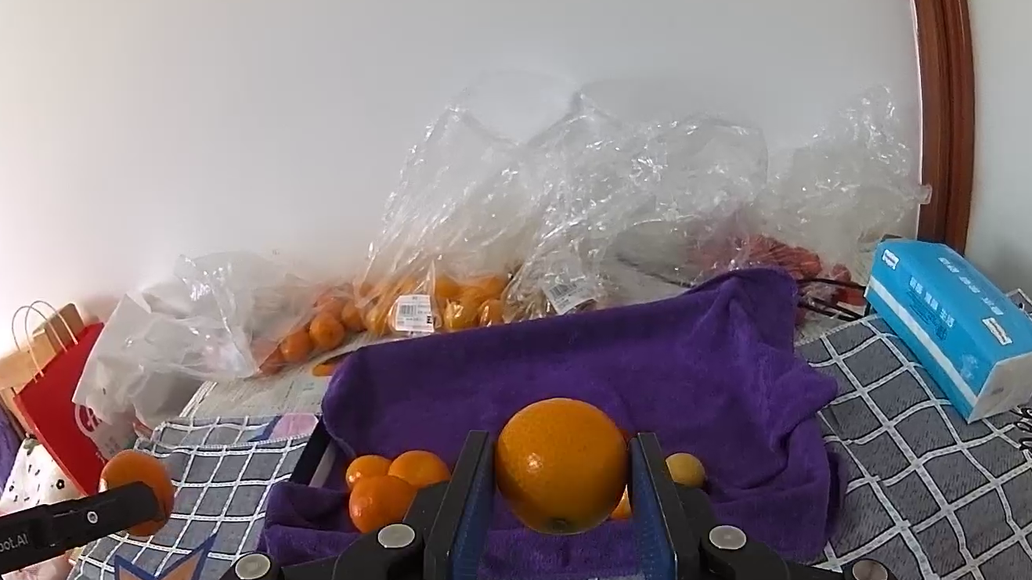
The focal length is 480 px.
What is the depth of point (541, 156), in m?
0.451
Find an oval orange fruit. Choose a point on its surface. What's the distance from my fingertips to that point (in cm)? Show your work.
Where the fingertips would meet: at (566, 457), depth ≈ 12.9 cm
Oval orange fruit: at (559, 452), depth ≈ 10.6 cm
Ahead = object depth − fingertip depth = 10.6 − 12.9 = -2.3 cm
Right of the fingertips ≈ -0.2 cm
Down from the fingertips ≈ -0.8 cm
Straight-line distance = √(ahead² + right² + down²) = √((-2.3)² + (-0.2)² + (-0.8)²) = 2.4 cm
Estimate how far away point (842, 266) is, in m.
0.409
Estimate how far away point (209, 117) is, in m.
0.453
